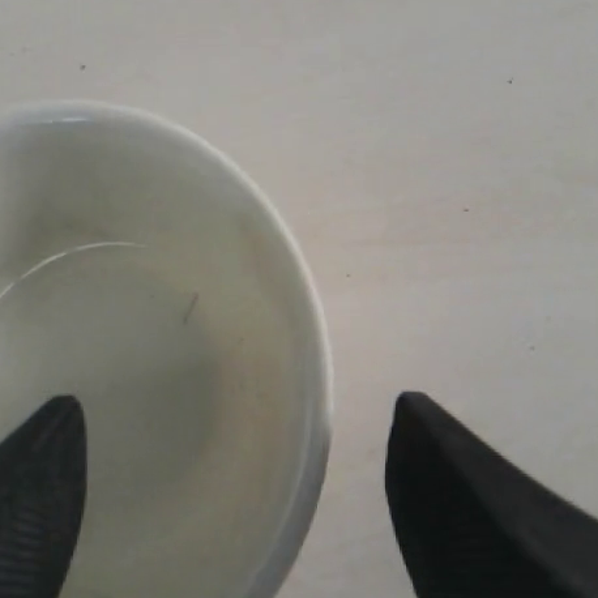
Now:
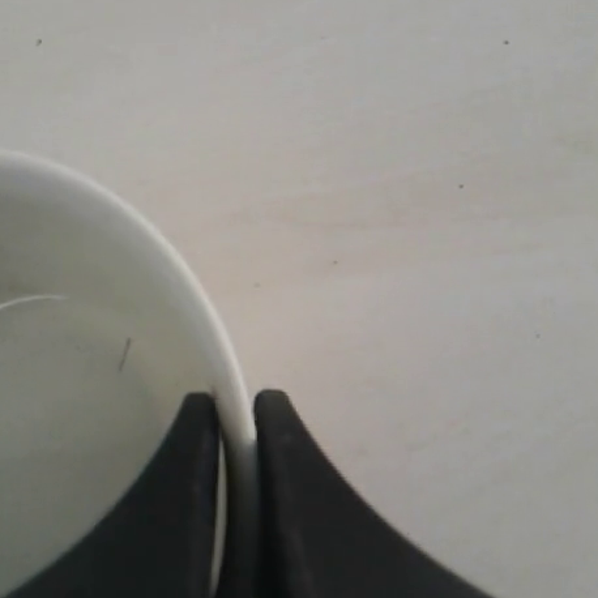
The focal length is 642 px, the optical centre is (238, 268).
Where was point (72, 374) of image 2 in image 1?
[107, 373]
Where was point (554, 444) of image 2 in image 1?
[542, 446]
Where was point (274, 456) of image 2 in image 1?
on the gripper
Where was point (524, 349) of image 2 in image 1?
[517, 360]
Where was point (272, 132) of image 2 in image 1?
[292, 158]
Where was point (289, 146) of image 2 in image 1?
[307, 171]
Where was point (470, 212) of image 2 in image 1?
[471, 235]
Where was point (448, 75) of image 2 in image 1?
[453, 110]
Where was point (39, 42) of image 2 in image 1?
[79, 69]
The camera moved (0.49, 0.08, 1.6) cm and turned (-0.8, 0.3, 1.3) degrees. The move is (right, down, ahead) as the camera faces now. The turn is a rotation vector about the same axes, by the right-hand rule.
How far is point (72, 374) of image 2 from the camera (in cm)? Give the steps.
In image 1: (107, 373)
Lens distortion: small
With the camera's turn undone = (107, 373) rotated by (0.8, -0.3, -1.3) degrees = (106, 367)
Parallax in x = 106 - 72 = 34 px
Pixels from centre = 106 - 238 = -132 px
Depth = (focal length * move right - pixels from centre * move ahead) / parallax = (642 * 0.49 - (-132) * 1.6) / 34 = (314.58 - (-211.2)) / 34 = 525.78 / 34 = 15.5 cm
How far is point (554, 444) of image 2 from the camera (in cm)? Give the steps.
In image 1: (542, 446)
Lens distortion: small
With the camera's turn undone = (542, 446) rotated by (0.8, -0.3, -1.3) degrees = (541, 429)
Parallax in y = 429 - 444 = -15 px
Pixels from centre = 429 - 268 = 161 px
Depth = (focal length * move down - pixels from centre * move ahead) / parallax = (642 * 0.08 - 161 * 1.6) / (-15) = (51.36 - 257.6) / (-15) = -206.24 / (-15) = 13.7 cm
